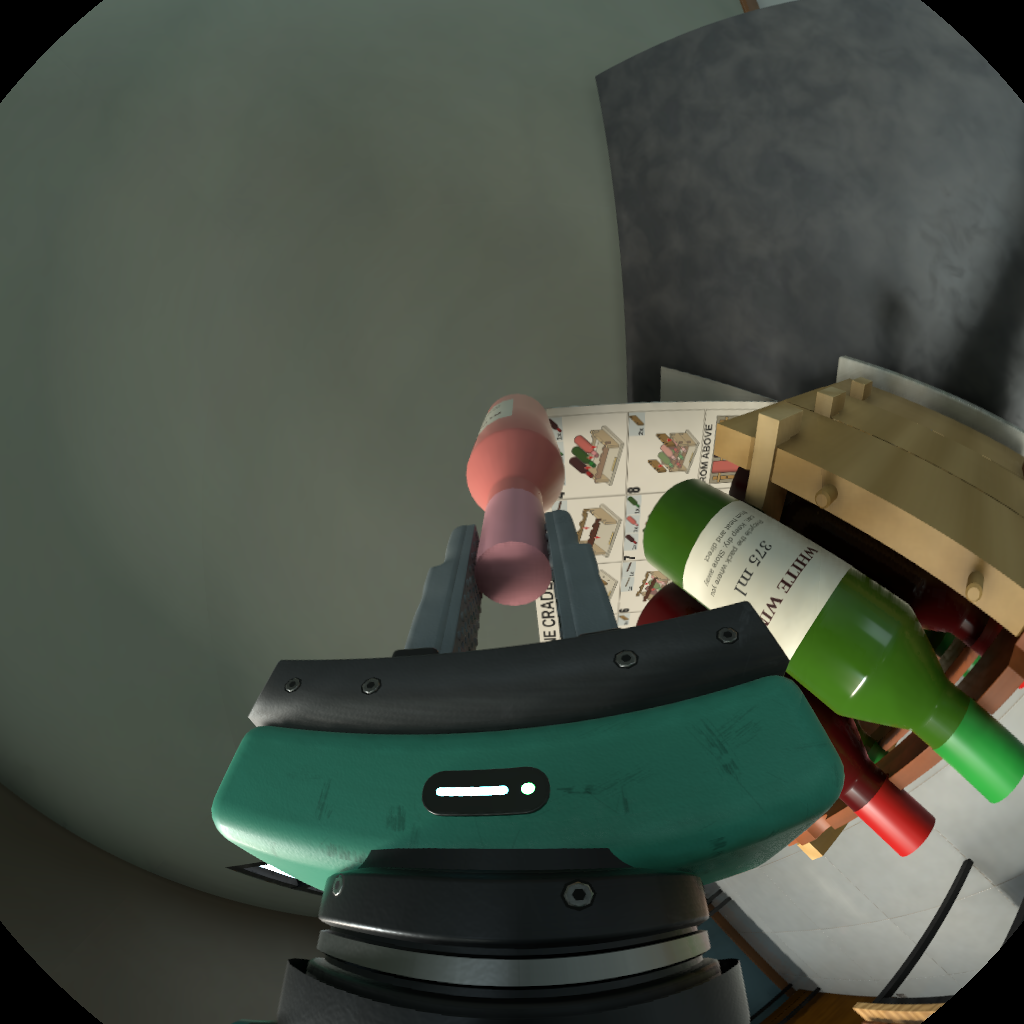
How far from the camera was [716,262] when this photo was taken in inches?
14.13

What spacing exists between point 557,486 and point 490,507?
6.0 centimetres

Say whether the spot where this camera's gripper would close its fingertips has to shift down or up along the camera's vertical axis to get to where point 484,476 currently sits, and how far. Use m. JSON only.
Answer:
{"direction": "up", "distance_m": 0.029}

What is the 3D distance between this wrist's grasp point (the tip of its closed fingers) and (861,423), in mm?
225

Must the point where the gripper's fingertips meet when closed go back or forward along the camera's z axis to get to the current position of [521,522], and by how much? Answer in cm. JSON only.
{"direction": "back", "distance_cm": 1.9}

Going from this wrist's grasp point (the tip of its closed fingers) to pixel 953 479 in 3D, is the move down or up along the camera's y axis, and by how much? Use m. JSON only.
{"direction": "up", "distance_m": 0.028}

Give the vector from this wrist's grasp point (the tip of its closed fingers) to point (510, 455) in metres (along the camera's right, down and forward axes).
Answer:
(-0.002, -0.040, 0.037)

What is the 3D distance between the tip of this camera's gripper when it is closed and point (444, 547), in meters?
0.466

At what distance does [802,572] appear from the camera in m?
0.134

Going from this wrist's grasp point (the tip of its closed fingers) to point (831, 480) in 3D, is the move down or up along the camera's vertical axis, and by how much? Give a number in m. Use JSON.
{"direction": "up", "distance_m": 0.025}

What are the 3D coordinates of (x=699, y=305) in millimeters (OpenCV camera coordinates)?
(236, -260, 412)

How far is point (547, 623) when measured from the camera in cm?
56.6

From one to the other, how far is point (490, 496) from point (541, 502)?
0.024 m

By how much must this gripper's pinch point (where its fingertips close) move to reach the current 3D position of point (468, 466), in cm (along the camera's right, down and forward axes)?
(-2.6, -3.7, 5.9)

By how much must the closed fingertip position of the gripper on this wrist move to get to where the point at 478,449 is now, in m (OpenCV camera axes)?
(-0.019, -0.046, 0.054)

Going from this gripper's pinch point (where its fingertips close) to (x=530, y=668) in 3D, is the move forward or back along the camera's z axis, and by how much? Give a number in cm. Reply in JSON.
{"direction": "back", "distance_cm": 9.4}

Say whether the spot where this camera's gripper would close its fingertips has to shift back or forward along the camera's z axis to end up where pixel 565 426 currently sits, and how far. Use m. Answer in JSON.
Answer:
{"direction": "forward", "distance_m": 0.236}

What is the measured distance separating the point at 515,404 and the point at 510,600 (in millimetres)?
184

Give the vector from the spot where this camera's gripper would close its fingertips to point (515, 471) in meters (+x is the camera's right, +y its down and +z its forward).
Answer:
(0.001, -0.031, 0.028)

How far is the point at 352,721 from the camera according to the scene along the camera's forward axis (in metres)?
0.063
